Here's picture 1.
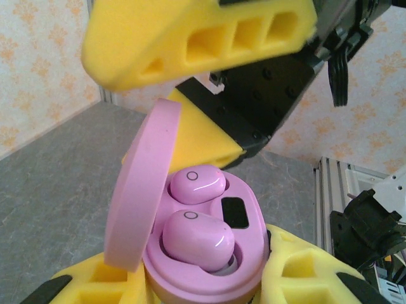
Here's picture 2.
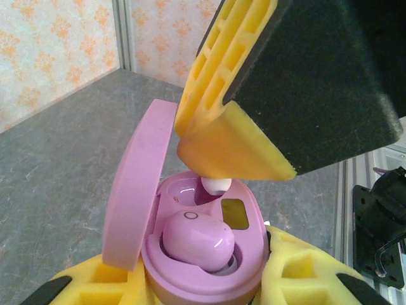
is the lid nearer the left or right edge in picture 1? Left
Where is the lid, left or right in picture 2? Left
